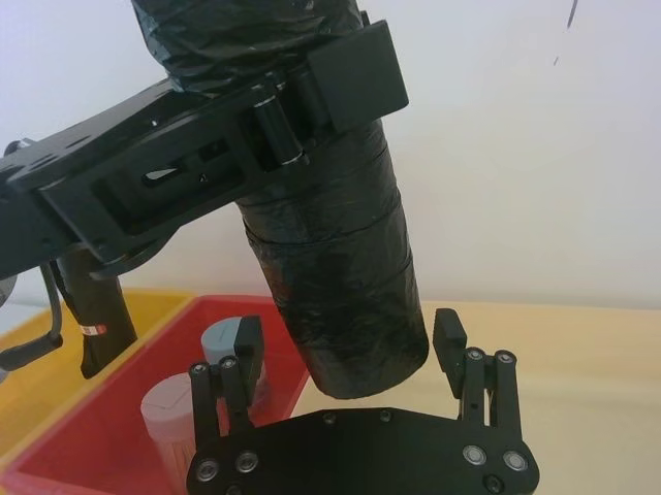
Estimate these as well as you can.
### Who's closer to the camera, the spot at pixel [140, 256] or the spot at pixel [616, 64]? Return JSON.
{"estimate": "spot at pixel [140, 256]"}

### Looking at this photo, is the spot at pixel [542, 259] farther from the camera than the spot at pixel [122, 231]? Return JSON.
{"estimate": true}

### What distance is the spot at pixel [602, 312] from the camera at in mm? Return JSON.
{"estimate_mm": 345}

### please estimate depth for the spot at pixel [539, 308]
Give it in mm. Return JSON.
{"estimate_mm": 357}

### 210 millimetres — is the spot at pixel [599, 356] closer than that to the camera? Return JSON.
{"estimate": false}

### I'd like to know the distance between the spot at pixel [122, 231] and the spot at pixel [616, 64]. Give it in mm. Return JSON.
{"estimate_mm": 333}

